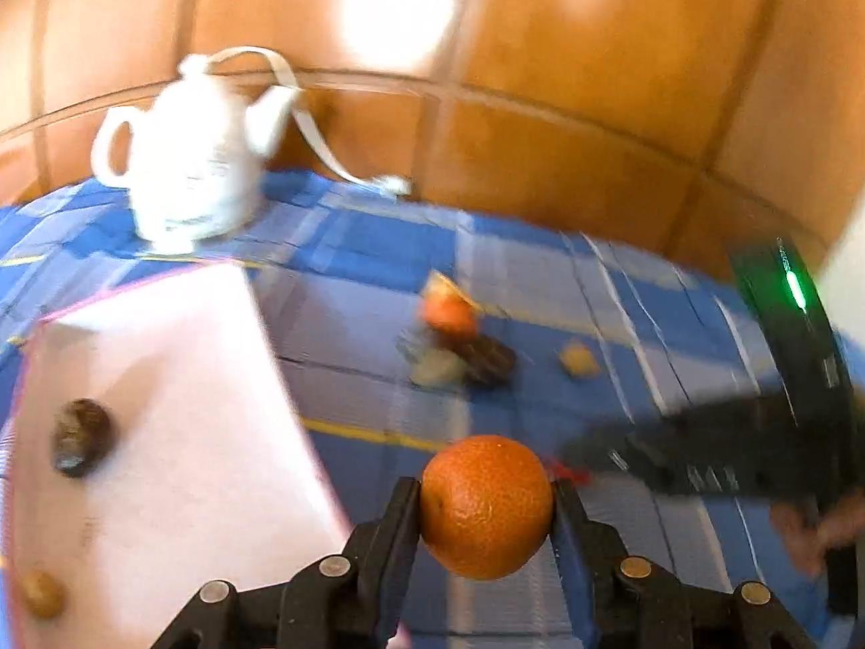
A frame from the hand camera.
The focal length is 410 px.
Operator: width of the small orange near (487, 494)? I need it in centimetres. Just the number.
Robot: 4
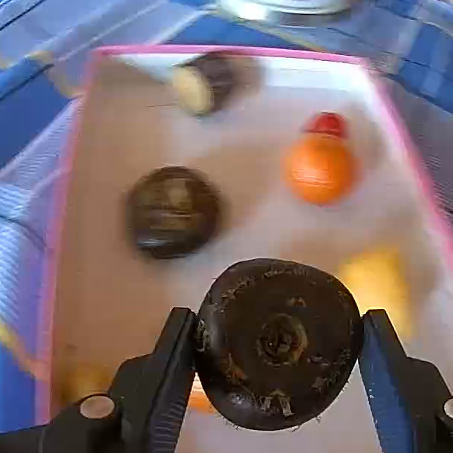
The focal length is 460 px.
Operator: width of the dark round fruit near (278, 350)? I need it in centimetres. Just the number.
Robot: 4
